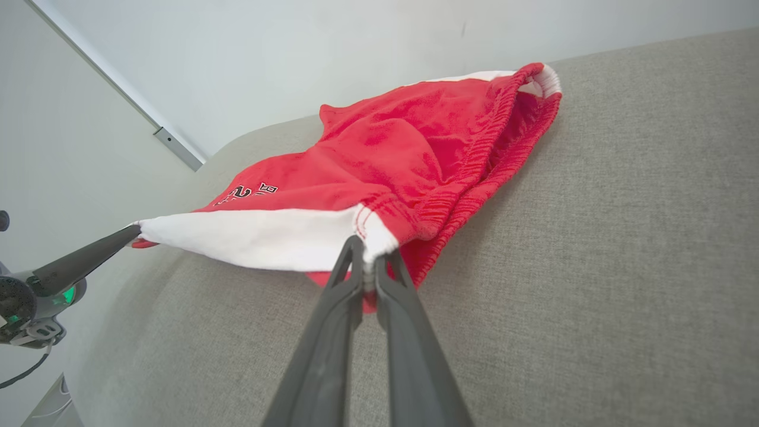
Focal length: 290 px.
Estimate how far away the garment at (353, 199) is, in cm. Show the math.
Actual span: about 27.1 cm
Endpoints: (168, 244), (526, 158)
Apparent span = sqrt((526 - 168)^2 + (244 - 158)^2) = 368 px
Depth = focal length * actual span / apparent span = 290 * 27.1 / 368 = 21.4 cm
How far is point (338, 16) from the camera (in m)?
0.484
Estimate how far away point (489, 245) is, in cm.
15.3
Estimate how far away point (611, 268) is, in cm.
12.2
